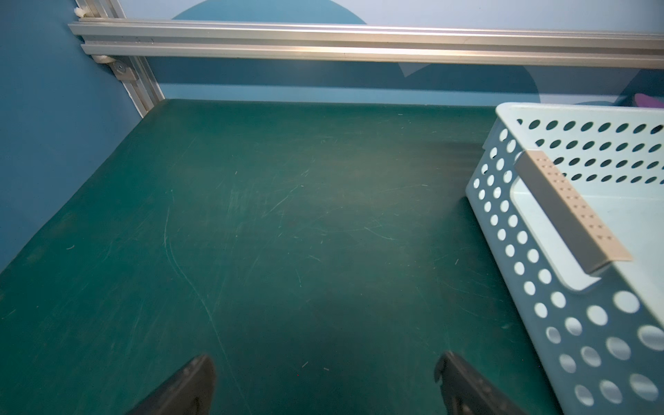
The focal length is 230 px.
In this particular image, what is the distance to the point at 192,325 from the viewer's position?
16.1cm

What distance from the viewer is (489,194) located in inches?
7.58

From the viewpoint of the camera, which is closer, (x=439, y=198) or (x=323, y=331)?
(x=323, y=331)

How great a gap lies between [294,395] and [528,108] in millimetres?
256

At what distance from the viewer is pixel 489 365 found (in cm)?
14.7

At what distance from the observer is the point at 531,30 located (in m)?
0.294

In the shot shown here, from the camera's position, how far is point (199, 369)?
3.23 inches

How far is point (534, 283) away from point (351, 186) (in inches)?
6.33

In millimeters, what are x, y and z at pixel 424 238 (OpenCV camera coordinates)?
(85, 16, 206)

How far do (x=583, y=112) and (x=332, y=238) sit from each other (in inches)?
8.72

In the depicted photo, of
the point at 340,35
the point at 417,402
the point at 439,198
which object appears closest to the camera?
the point at 417,402

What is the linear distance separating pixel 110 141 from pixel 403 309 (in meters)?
0.409

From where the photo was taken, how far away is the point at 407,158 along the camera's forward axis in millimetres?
272

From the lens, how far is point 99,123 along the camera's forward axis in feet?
0.982

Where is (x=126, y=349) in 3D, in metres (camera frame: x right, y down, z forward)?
(-0.133, 0.080, 0.151)

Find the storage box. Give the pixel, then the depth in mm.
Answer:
(538, 287), 145 mm

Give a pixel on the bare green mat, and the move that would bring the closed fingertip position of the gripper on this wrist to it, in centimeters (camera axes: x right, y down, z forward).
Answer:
(287,215), offset (-3.9, -5.3, 12.5)

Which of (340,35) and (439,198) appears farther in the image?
(340,35)

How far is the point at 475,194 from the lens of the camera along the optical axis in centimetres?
21.4
